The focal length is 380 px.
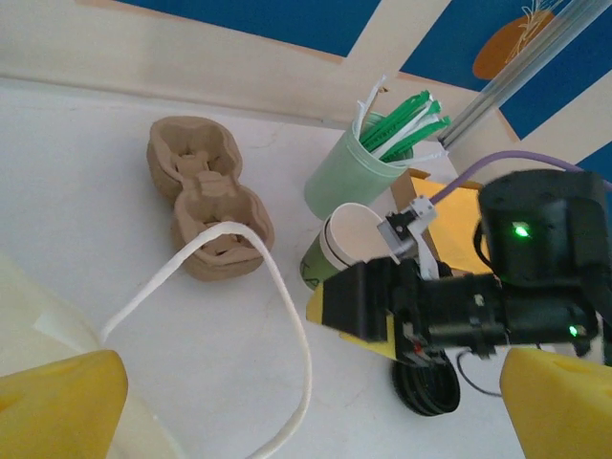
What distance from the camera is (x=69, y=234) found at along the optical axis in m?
0.430

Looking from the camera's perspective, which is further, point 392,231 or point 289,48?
point 289,48

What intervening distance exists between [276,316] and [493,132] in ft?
2.281

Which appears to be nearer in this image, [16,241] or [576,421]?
[576,421]

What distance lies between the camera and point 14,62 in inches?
19.96

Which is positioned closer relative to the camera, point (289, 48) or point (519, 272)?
point (519, 272)

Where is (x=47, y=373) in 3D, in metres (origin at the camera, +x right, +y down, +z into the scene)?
(-0.055, 0.031, 0.079)

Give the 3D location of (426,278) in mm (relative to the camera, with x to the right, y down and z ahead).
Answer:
(98, 40, 304)

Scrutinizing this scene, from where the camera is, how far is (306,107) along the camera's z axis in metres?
0.742

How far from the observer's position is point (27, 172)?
17.55 inches

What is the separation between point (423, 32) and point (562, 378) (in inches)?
28.22

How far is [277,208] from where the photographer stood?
1.919 ft

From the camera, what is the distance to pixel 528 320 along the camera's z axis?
0.243 m

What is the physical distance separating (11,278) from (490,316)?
44.7cm

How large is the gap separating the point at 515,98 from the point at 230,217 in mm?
713

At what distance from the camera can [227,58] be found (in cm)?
59.8

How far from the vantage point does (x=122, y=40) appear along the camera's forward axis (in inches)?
20.56
